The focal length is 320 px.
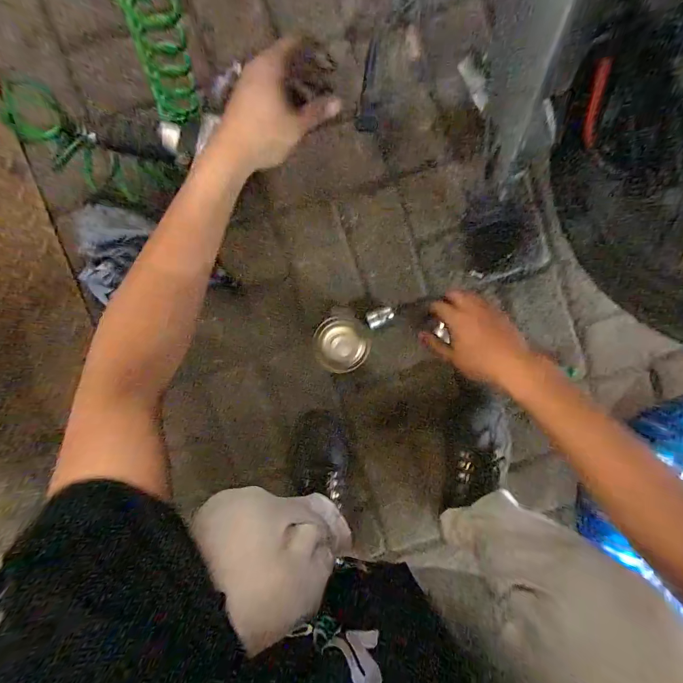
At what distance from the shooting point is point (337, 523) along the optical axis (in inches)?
17.58

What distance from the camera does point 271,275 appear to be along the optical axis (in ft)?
1.759

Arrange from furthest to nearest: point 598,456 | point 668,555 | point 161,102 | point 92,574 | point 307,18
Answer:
point 307,18 > point 161,102 > point 92,574 > point 598,456 > point 668,555

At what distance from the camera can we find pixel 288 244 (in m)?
0.536

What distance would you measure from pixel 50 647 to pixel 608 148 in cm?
75.2

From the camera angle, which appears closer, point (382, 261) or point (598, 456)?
point (598, 456)

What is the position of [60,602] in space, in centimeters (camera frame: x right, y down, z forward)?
(-27.7, 25.7, 31.0)

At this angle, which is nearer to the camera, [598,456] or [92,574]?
[598,456]

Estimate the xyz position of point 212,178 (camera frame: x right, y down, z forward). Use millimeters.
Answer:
(-102, -129, 254)

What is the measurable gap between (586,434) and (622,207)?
10.45 inches

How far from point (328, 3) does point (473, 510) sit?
2.553 feet

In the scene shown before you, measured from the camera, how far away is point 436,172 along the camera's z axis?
1.732 ft

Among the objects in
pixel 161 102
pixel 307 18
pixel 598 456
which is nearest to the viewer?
pixel 598 456

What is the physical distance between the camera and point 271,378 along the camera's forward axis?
21.54 inches

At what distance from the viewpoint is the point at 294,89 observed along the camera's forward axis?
10.71 inches

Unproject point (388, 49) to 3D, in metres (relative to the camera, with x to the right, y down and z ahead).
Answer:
(0.071, -0.446, 0.490)

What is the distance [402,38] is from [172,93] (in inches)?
13.88

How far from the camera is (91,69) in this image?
52.5 centimetres

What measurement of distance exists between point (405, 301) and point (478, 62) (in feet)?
1.178

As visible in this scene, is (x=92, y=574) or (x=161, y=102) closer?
(x=92, y=574)

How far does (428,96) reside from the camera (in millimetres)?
511

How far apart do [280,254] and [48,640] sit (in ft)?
1.707

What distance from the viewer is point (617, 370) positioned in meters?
0.568
